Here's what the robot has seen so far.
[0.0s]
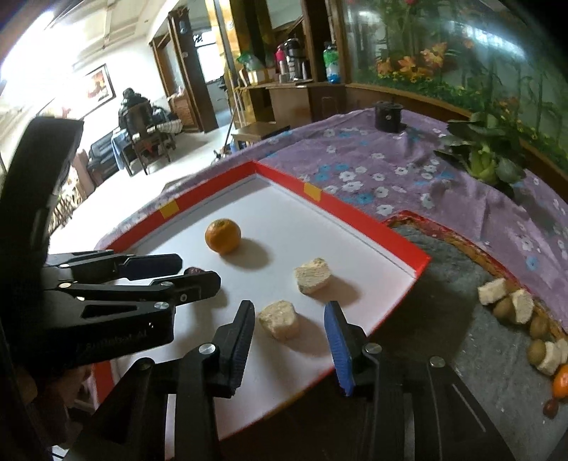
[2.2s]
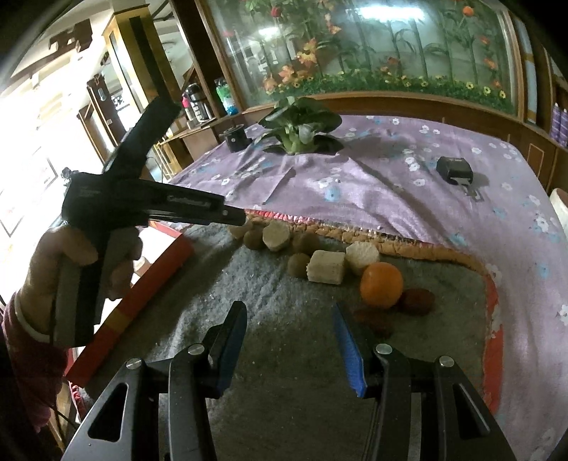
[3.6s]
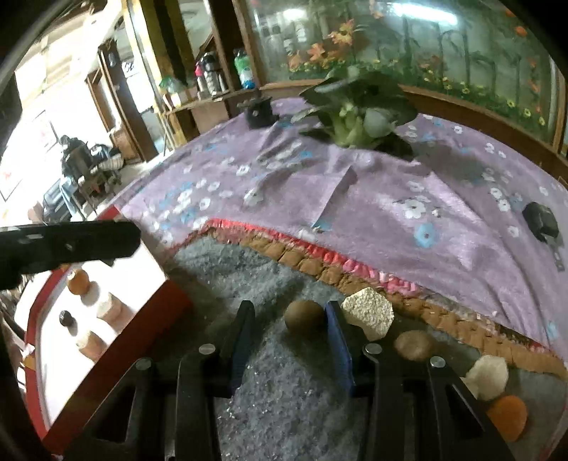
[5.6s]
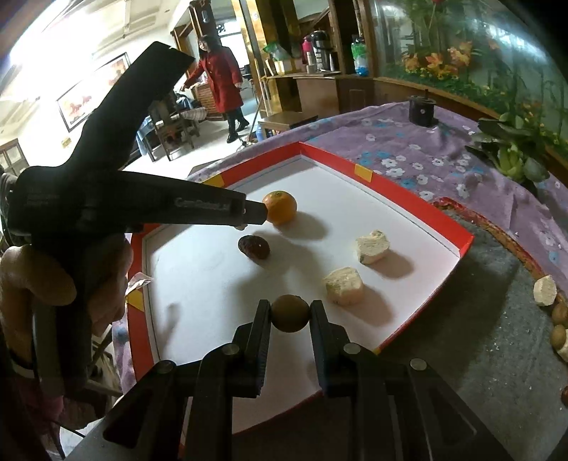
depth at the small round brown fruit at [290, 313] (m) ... 0.110
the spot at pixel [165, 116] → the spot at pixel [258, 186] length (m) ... 2.912
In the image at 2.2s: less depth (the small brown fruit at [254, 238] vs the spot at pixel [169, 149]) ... small brown fruit at [254, 238]
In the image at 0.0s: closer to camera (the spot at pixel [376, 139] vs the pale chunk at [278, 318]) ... pale chunk at [278, 318]
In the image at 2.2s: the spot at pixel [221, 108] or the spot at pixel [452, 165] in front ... spot at pixel [452, 165]
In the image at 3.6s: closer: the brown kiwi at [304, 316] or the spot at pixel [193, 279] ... brown kiwi at [304, 316]
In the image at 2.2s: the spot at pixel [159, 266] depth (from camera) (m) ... 0.225
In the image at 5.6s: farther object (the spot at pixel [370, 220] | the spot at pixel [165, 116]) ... spot at pixel [165, 116]
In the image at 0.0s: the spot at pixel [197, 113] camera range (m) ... 2.852
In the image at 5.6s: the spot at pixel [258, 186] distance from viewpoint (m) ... 0.269
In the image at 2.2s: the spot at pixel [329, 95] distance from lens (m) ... 0.983
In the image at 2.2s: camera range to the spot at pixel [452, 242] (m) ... 0.175
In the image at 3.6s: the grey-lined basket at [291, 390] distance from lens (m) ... 0.104
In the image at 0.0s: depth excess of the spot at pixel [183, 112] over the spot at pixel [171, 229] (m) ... 2.812
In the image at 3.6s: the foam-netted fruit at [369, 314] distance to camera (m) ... 0.105
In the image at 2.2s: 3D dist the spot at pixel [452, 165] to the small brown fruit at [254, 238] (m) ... 0.288
